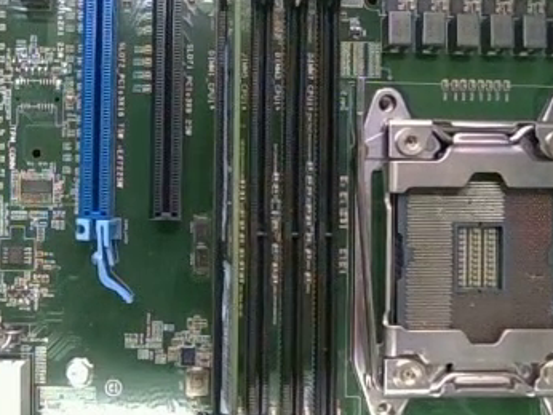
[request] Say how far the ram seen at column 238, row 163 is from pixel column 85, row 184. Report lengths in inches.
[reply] My estimate is 1.8 inches.
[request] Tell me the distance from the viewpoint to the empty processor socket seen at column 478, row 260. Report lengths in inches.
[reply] About 7.8 inches from the camera.
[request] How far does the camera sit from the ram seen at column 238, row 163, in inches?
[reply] 7.4 inches, roughly.
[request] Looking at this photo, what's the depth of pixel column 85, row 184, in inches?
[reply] About 7.0 inches.
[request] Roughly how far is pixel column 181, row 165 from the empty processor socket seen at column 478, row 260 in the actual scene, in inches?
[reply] It comes to 3.7 inches.
